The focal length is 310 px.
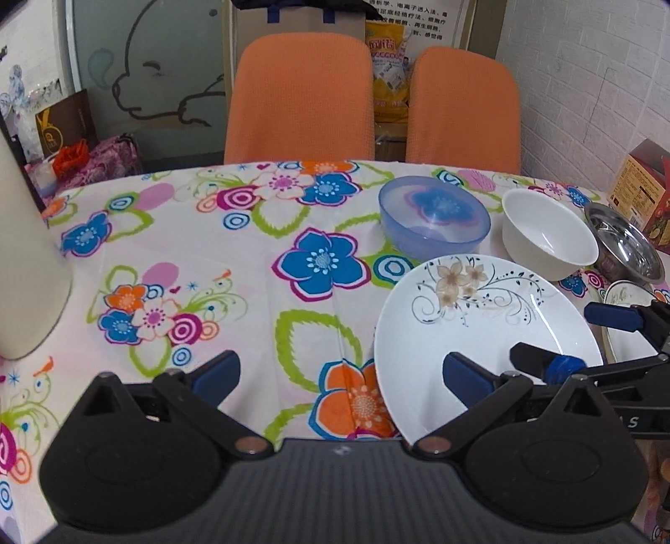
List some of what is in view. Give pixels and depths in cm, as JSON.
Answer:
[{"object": "flower-print tablecloth", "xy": [176, 268], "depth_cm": 24.2}]

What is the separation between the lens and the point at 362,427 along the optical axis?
0.170m

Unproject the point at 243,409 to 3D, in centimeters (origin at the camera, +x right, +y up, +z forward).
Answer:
(-6.3, -8.0, 17.1)

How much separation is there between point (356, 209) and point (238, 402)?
215mm

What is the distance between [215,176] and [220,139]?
1.069m

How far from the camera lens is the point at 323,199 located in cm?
31.9

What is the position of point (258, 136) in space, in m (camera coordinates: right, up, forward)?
(-0.219, 0.356, 0.702)

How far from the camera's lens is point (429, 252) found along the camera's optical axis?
235 mm

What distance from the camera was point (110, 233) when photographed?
26.6 cm

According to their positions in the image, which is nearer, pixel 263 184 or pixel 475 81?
pixel 263 184

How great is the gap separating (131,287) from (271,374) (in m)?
0.152

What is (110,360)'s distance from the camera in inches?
6.92

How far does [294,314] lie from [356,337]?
4.8cm

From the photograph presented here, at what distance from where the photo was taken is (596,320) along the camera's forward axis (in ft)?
0.630

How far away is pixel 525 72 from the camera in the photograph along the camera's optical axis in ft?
2.657

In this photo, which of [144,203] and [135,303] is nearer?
[135,303]

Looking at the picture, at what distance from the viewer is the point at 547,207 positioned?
0.286 metres

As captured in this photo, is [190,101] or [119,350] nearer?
[119,350]
